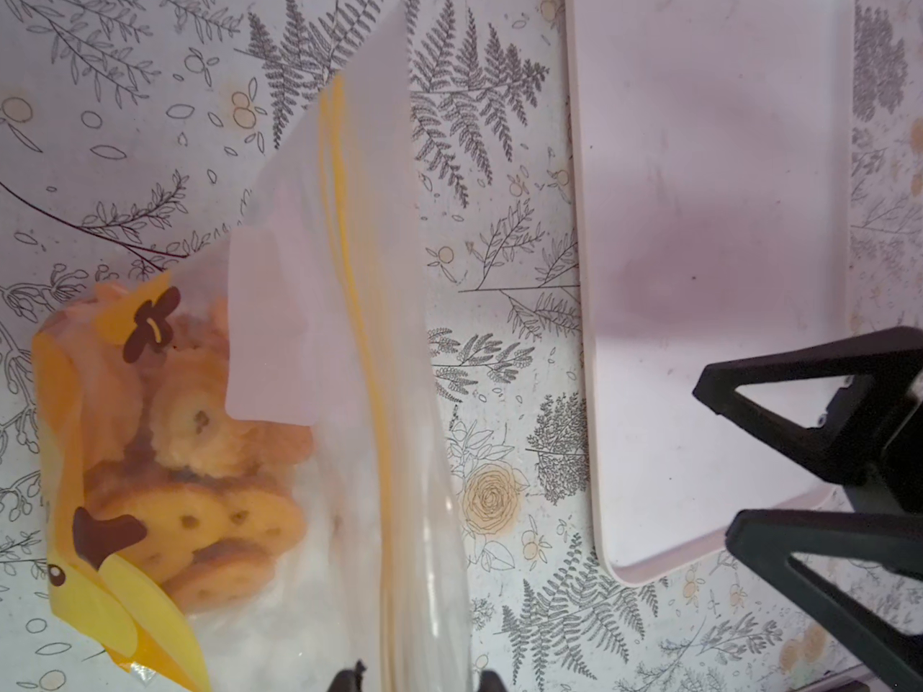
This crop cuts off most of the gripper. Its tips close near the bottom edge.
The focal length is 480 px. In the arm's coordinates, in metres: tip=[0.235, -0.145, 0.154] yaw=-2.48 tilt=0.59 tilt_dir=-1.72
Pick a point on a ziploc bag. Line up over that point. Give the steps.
Ziploc bag: at (253, 537)
Where the gripper would land: (286, 509)
Gap right in the picture ≈ -0.019 m
Gap up in the picture ≈ 0.003 m
Picture right, in the arm's axes = (cos(yaw), sin(yaw)) = (cos(-2.48), sin(-2.48)) = (-0.789, -0.614)
Picture up, in the arm's axes = (-sin(yaw), cos(yaw)) = (0.614, -0.789)
Move = gap right × picture right + gap up × picture up = -0.019 × (-0.789, -0.614) + 0.003 × (0.614, -0.789) = (0.017, 0.009) m
Goal = tip + move = (0.235, -0.145) + (0.017, 0.009) = (0.252, -0.136) m
Length of the move = √(0.017² + 0.009²) = 0.019 m
Lined up before the move (within 0.02 m)? 0.019 < 0.02, so yes
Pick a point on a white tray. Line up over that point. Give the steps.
White tray: at (709, 54)
Where the gripper would land: (286, 509)
Gap right in the picture ≈ 0.271 m
Gap up in the picture ≈ 0.252 m
Picture right, in the arm's axes = (cos(yaw), sin(yaw)) = (cos(-2.48), sin(-2.48)) = (-0.789, -0.614)
Picture up, in the arm's axes = (-sin(yaw), cos(yaw)) = (0.614, -0.789)
Move = gap right × picture right + gap up × picture up = 0.271 × (-0.789, -0.614) + 0.252 × (0.614, -0.789) = (-0.059, -0.365) m
Goal = tip + move = (0.235, -0.145) + (-0.059, -0.365) = (0.176, -0.510) m
Length of the move = √((-0.059)² + (-0.365)²) = 0.370 m
Lined up before the move (within 0.02 m)? 0.370 ≥ 0.02, so no
